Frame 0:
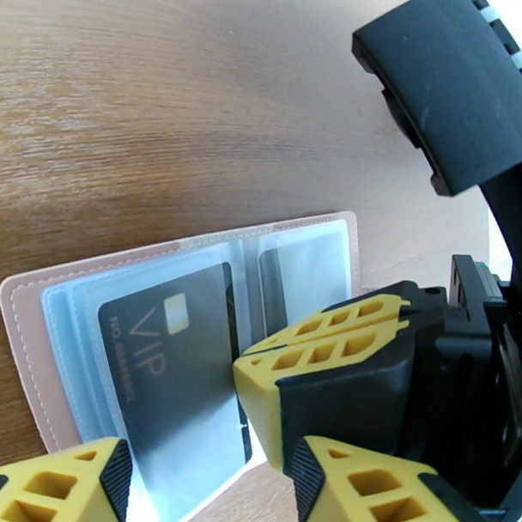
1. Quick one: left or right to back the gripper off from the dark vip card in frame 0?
right
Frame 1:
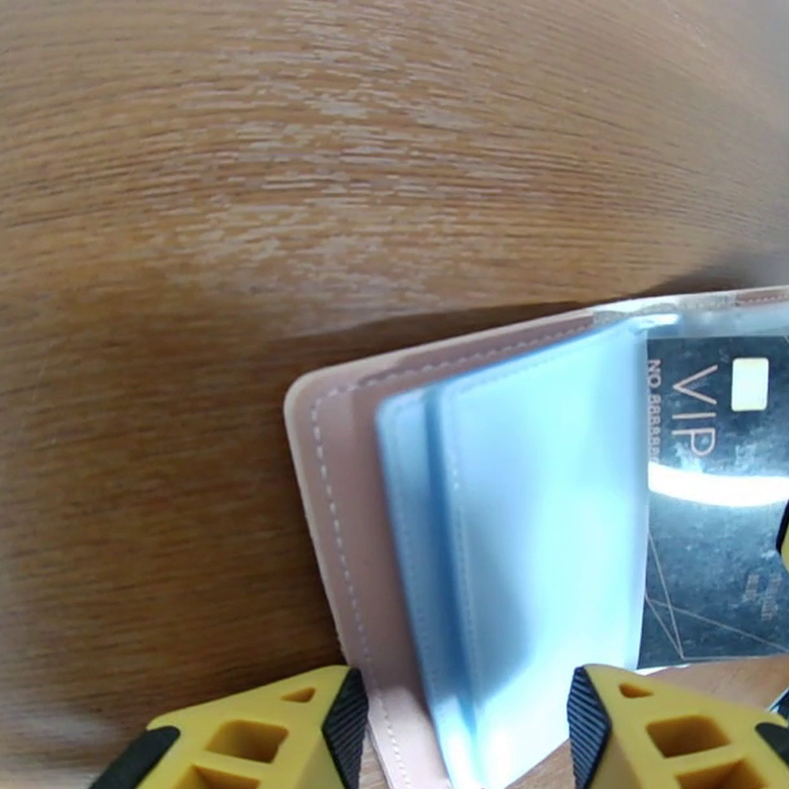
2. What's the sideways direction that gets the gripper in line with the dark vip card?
right
